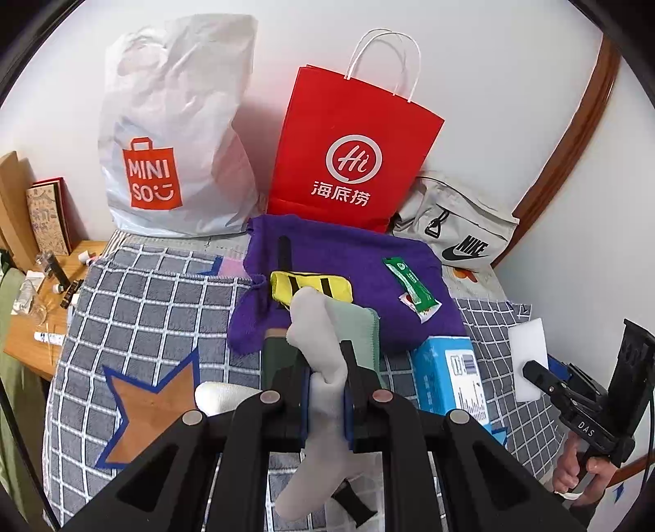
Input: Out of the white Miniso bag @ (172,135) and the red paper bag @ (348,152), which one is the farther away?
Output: red paper bag
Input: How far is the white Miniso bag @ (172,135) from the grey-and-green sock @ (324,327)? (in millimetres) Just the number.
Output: 258
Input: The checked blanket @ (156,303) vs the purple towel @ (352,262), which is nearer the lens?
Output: checked blanket
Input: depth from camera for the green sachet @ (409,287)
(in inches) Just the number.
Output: 16.7
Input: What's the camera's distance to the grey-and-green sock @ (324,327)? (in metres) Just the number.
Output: 0.106
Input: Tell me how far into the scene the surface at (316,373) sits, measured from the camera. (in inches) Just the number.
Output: 3.8
